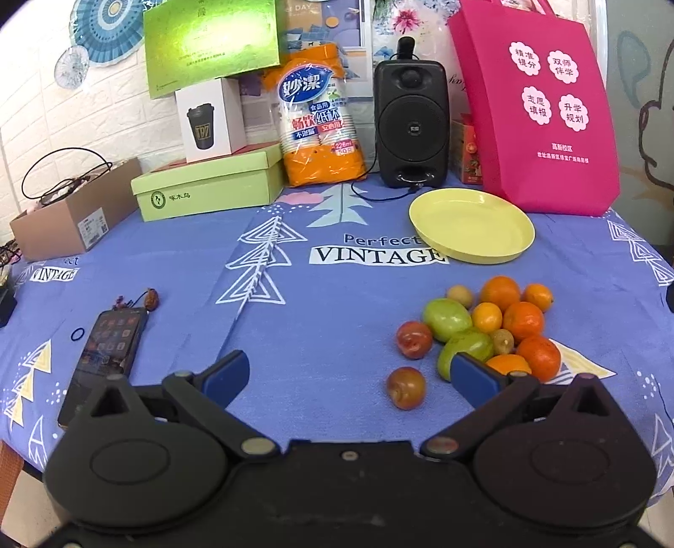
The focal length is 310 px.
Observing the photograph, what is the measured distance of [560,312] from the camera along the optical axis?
11.27 inches

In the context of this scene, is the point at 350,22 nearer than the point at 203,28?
No

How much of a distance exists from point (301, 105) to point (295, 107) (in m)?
0.011

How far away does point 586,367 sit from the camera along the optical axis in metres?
0.216

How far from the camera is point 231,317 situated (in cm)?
30.9

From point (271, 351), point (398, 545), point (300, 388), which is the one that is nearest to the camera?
point (398, 545)

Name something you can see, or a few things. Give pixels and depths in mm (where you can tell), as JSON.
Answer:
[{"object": "empty yellow plate", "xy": [471, 227], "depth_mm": 432}, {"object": "phone", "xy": [104, 350], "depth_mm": 258}, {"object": "pink bag", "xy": [534, 110], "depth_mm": 413}, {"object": "cardboard box", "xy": [71, 210]}, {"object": "black speaker", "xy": [411, 122], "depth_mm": 476}, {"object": "cup pack", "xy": [319, 119], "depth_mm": 519}]

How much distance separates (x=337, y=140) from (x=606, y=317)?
1.675 feet

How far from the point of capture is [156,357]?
0.268 meters

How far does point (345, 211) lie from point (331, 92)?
0.240 m

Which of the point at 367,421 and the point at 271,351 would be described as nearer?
the point at 367,421

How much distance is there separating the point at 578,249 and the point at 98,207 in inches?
34.48

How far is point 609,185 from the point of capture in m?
0.427

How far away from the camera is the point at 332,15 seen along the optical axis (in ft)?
1.491

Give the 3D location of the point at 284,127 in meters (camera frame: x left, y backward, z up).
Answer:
(0.117, -0.523, 0.276)

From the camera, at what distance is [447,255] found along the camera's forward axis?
0.379 meters

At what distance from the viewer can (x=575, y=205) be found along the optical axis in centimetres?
44.5

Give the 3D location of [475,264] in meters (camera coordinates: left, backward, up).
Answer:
(-0.159, -0.369, 0.018)
